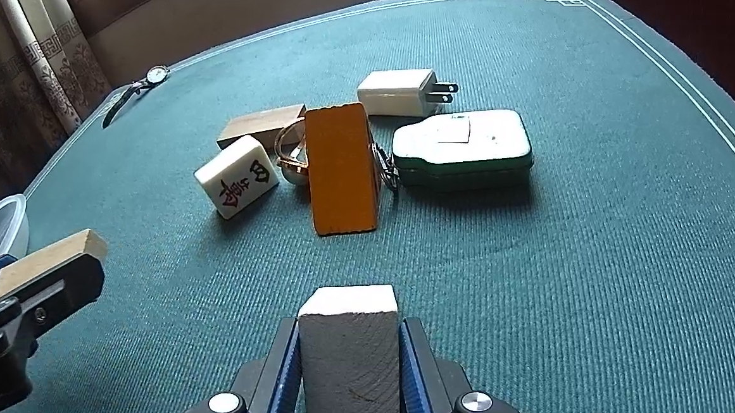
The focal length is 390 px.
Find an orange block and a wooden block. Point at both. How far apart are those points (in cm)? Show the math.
Orange block: pixel (339, 140), depth ~ 17.3 cm
Wooden block: pixel (349, 343), depth ~ 10.8 cm
Gap across the image ~ 7.2 cm
Depth gap = 17.3 - 10.8 = 6.5 cm
Distance = sqrt(gap across the image**2 + depth gap**2) = sqrt(7.2**2 + 6.5**2) = 9.7 cm
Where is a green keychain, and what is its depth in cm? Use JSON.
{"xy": [476, 149], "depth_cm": 16.3}
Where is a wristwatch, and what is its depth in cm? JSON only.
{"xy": [159, 72], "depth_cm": 47.7}
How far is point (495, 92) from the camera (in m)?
0.226
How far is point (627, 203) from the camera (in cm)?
14.2
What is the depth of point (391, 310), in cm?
10.7
